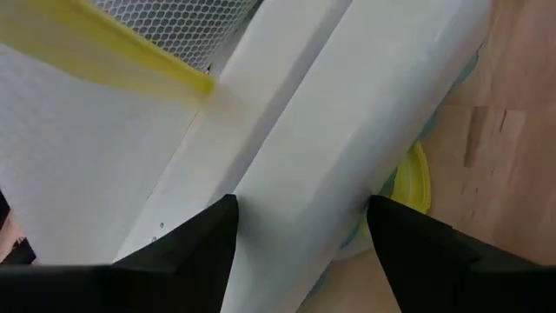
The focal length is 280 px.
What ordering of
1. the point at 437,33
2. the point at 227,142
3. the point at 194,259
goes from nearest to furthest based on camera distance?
the point at 194,259
the point at 437,33
the point at 227,142

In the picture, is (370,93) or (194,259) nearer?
(194,259)

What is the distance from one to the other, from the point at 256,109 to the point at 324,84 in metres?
0.032

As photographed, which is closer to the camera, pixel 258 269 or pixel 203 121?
pixel 258 269

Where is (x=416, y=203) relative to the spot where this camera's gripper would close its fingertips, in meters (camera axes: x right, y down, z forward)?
(0.047, 0.000, 0.009)

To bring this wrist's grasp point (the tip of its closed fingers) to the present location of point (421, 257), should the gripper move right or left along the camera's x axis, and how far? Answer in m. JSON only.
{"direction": "right", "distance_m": 0.027}

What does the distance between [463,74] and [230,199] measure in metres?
0.112

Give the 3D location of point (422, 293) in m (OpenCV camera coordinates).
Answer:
(0.037, 0.035, 0.073)

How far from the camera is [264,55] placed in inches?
4.74

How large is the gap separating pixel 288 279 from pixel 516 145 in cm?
9.9

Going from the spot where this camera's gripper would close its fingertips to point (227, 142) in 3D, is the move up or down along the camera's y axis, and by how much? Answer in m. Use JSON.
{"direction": "up", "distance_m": 0.026}

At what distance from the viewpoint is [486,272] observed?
0.054 metres

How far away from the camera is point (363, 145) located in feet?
0.295

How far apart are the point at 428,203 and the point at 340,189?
0.049 m

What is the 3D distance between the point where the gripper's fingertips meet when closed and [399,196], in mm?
44

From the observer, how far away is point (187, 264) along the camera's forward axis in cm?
6.1

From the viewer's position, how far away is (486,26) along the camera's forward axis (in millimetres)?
97

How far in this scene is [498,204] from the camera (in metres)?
0.104

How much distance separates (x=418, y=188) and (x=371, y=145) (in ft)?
0.146

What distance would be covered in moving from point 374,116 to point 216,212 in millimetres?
58

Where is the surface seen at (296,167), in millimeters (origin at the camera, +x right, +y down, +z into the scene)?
(6, 3, 97)

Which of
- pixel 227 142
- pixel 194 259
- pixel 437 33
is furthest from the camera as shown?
pixel 227 142

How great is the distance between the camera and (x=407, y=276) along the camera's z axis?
0.080m

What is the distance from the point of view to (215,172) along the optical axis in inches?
4.76

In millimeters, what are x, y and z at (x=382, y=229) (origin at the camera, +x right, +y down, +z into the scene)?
(34, 24, 94)

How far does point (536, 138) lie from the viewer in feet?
0.339

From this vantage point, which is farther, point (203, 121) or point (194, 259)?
point (203, 121)
